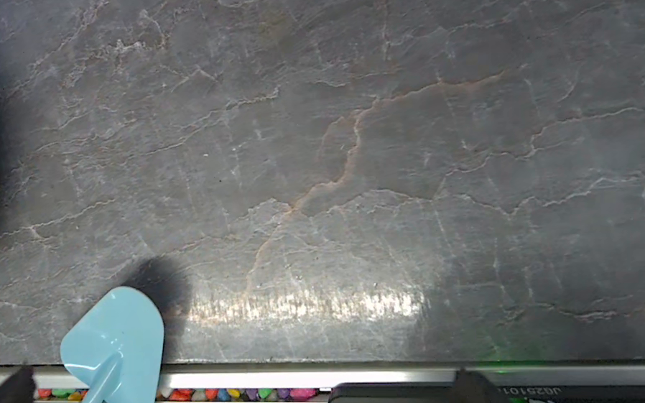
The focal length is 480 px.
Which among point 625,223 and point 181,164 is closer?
point 625,223

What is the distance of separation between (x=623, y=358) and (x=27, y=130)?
1.227 feet

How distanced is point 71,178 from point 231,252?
12.2 centimetres

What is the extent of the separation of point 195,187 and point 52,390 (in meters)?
0.180

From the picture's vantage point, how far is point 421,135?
0.280 meters

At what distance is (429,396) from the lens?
11.58 inches

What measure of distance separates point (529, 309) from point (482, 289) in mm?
24

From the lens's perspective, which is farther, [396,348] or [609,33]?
[396,348]

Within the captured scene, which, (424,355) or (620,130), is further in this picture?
(424,355)

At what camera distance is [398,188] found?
286 mm

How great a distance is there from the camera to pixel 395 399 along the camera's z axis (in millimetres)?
296

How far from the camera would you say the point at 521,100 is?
27.2 centimetres

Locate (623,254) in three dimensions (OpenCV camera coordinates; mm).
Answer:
(147, 22, 278)

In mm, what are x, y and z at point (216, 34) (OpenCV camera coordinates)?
(-66, -97, 285)

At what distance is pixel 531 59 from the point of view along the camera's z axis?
268 mm

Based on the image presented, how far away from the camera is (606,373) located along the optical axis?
289 millimetres

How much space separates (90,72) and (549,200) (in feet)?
0.926

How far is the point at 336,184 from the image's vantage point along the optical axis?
11.40 inches

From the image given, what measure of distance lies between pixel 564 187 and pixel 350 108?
0.378 feet

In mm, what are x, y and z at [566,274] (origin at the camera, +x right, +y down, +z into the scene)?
(122, 32, 283)

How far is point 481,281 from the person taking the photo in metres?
0.288
